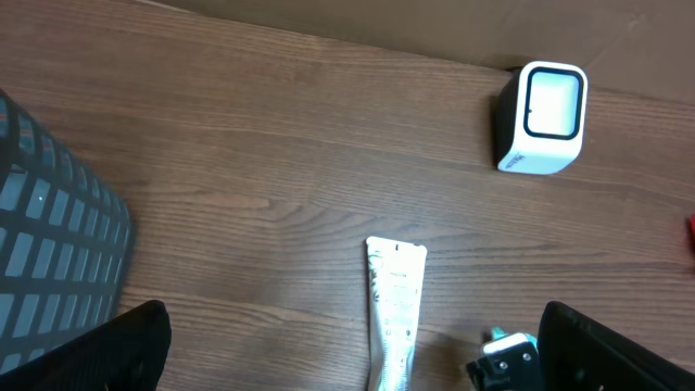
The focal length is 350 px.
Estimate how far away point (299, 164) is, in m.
0.453
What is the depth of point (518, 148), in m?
0.429
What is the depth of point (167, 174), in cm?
43.1
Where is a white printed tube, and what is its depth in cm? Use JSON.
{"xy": [396, 256], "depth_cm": 42.1}
